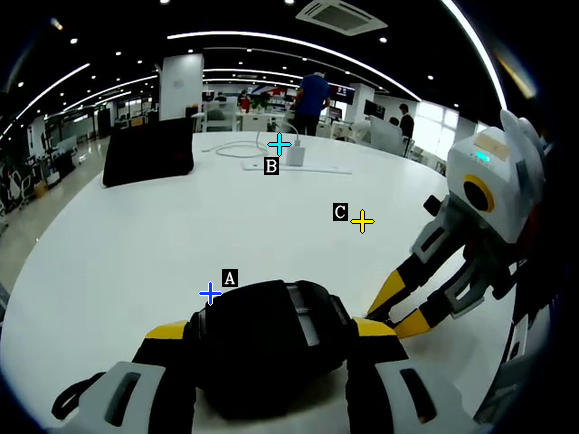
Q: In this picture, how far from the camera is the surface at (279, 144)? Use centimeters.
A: 69.6 cm
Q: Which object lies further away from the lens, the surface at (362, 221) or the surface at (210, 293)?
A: the surface at (362, 221)
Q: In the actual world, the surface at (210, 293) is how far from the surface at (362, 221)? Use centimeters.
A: 24.7 cm
